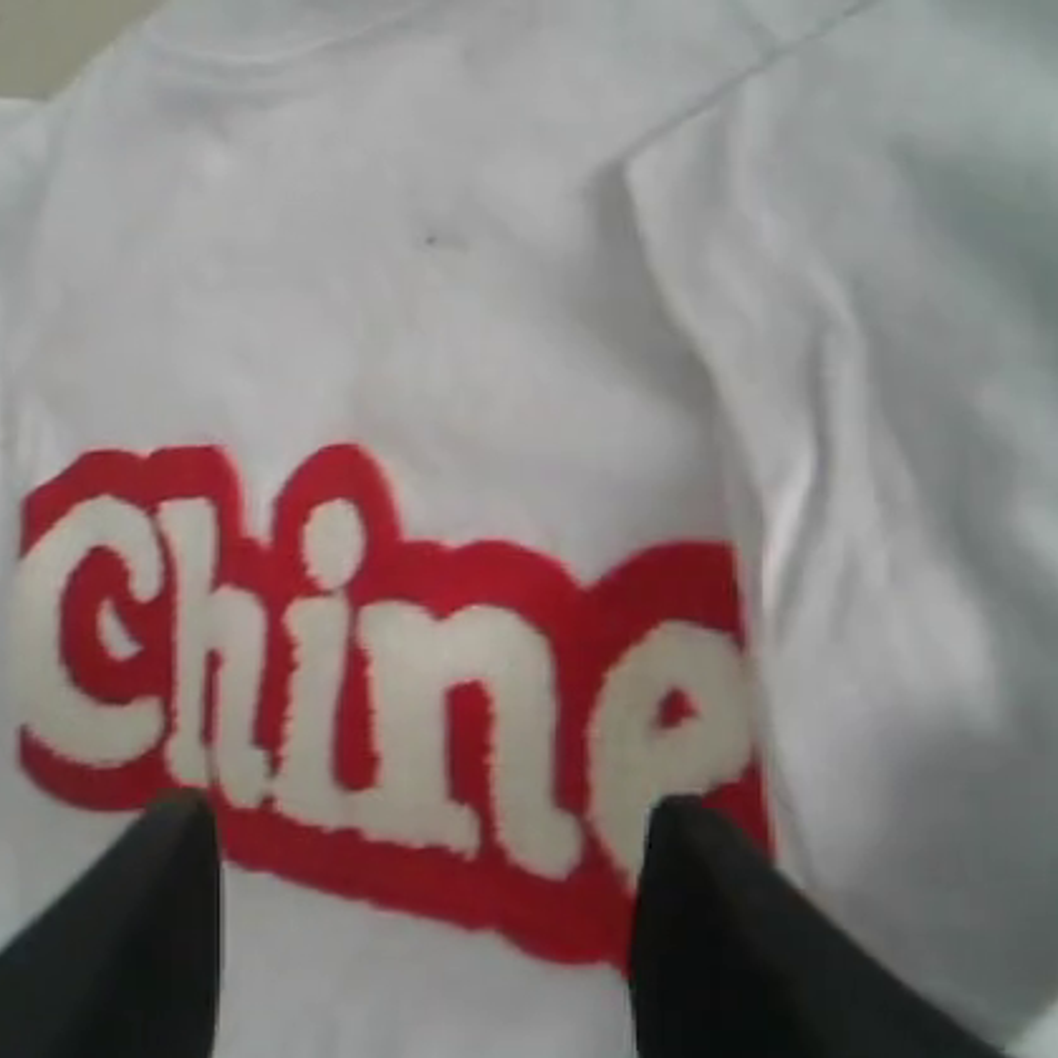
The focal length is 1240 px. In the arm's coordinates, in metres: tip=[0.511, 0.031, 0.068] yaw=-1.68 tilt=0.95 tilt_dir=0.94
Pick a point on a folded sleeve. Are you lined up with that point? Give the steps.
Folded sleeve: at (945, 582)
Spot straight below the gripper: (785, 830)
Error right in the picture ≈ 0.022 m
Error up in the picture ≈ 0.031 m
Picture right, in the arm's axes = (cos(yaw), sin(yaw)) = (cos(-1.68), sin(-1.68)) = (-0.109, -0.994)
Picture up, in the arm's axes = (-sin(yaw), cos(yaw)) = (0.994, -0.109)
Move = error right × picture right + error up × picture up = 0.022 × (-0.109, -0.994) + 0.031 × (0.994, -0.109) = (0.028, -0.025) m
Target = tip + move = (0.511, 0.031) + (0.028, -0.025) = (0.539, 0.006) m
Length of the move = √(0.028² + (-0.025)²) = 0.038 m
Lined up (within 0.02 m)? 0.038 ≥ 0.02, so no
